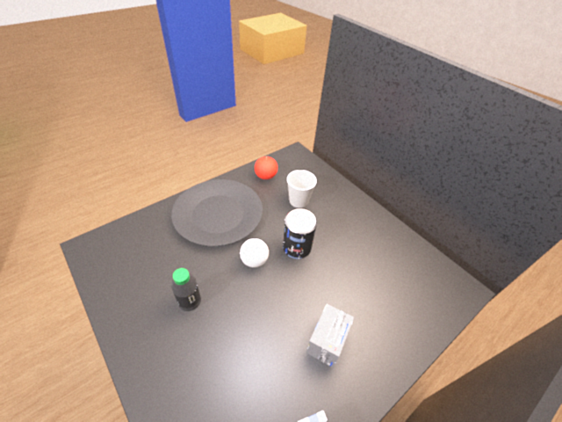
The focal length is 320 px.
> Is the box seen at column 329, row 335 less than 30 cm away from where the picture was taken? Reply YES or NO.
NO
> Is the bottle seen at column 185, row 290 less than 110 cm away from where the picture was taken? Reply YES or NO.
YES
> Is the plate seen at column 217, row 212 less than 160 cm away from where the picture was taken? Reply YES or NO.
YES
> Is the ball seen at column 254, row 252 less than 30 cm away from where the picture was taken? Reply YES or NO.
NO
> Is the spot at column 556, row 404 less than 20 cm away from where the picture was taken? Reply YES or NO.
NO
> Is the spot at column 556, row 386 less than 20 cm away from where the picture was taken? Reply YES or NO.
NO
